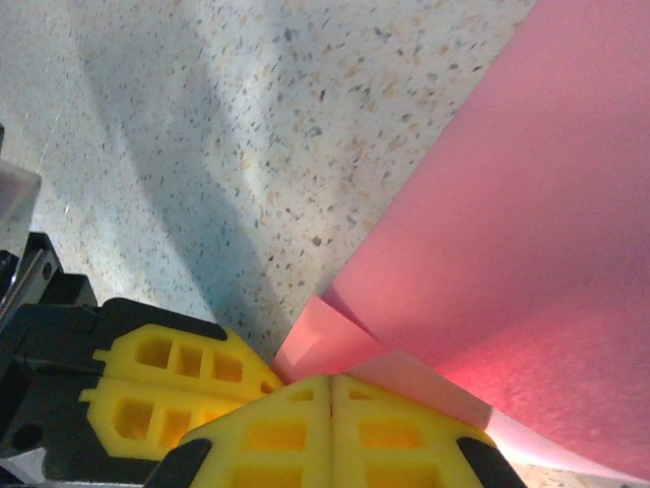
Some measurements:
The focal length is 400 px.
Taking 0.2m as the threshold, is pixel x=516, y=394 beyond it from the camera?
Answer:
no
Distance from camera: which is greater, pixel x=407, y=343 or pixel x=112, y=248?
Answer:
pixel x=112, y=248
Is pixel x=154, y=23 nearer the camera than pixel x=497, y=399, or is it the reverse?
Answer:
pixel x=497, y=399
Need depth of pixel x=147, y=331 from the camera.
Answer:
about 0.122m
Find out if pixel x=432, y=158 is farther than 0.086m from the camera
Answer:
yes
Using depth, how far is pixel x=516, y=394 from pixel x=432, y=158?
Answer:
about 0.064m
